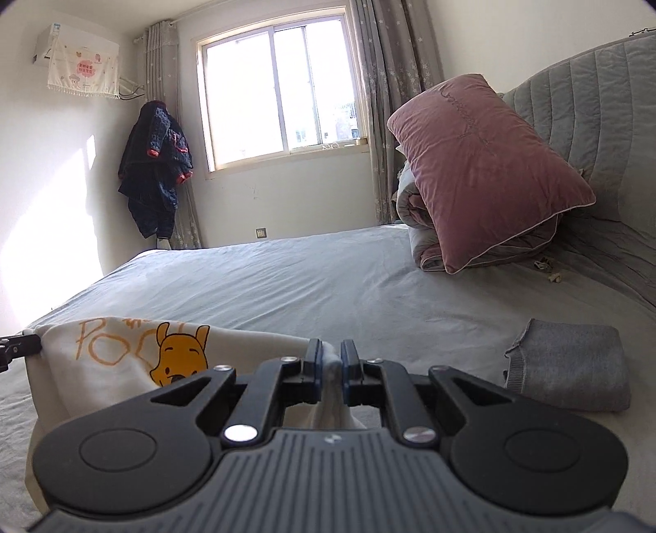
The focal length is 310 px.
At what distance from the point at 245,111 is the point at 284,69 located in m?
0.508

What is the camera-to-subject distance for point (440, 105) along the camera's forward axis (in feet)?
2.389

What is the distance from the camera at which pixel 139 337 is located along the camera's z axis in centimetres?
18.6

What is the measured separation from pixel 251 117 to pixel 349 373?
107.55 inches

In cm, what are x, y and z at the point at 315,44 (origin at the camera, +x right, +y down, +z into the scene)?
(-13.4, -198.5, 212.4)

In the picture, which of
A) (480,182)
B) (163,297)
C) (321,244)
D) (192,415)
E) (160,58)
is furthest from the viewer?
(160,58)

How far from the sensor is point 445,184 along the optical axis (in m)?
0.658

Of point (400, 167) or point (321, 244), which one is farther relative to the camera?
point (400, 167)

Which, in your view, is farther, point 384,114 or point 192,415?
point 384,114

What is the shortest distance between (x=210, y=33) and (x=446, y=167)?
8.836 ft

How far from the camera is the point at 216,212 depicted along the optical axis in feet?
8.304

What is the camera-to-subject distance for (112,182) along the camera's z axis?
1.948m

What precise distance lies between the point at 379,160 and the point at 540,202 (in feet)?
5.736

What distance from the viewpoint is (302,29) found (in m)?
2.073

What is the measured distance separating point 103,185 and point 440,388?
8.691 ft

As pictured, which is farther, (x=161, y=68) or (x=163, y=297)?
(x=161, y=68)

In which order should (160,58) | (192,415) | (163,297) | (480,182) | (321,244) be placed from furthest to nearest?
(160,58) > (321,244) > (163,297) > (480,182) > (192,415)

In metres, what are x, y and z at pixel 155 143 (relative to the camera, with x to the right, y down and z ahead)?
(-1.375, -1.011, 1.955)

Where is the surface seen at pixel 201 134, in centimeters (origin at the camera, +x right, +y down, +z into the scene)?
(-113.1, -121.0, 231.4)

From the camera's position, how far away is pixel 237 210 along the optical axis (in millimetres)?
2515

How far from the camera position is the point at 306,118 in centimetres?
236.0

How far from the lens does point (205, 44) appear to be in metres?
2.067

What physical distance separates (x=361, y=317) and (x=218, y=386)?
0.561 m
